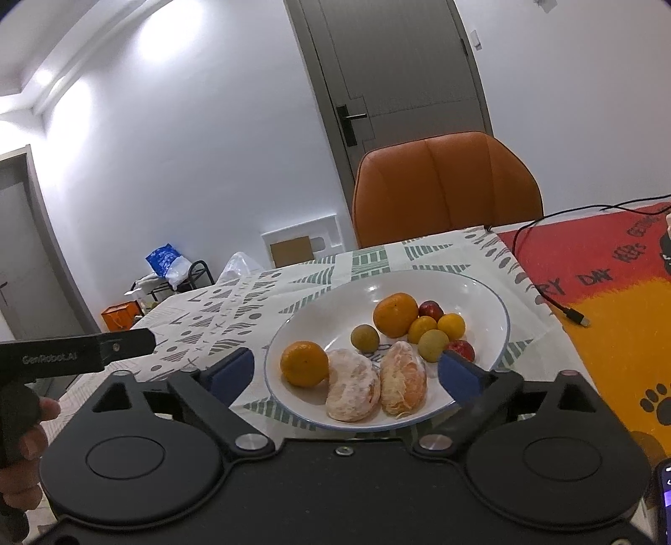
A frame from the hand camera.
1. distance from camera to the larger mandarin seen at (395, 315), in mm? Tell me briefly.
It's 279 millimetres away.
2. Which is closest to the camera between the spot at (212, 55) and the spot at (482, 54)? Tell me briefly.
It looks like the spot at (482, 54) is nearer.
3. What is the range offset of the spot at (356, 14) behind the spot at (513, 173), in mm? Tell me briefly.
585 millimetres behind.
4. Tell me the distance between the spot at (482, 54) and the larger mandarin seen at (395, 315). Use mm. Tell me briefly.
Around 1571 millimetres.
5. How far apart, point to point, are the spot at (424, 210) and the spot at (356, 14), in mm? Tell me briefly.
approx 1354 millimetres
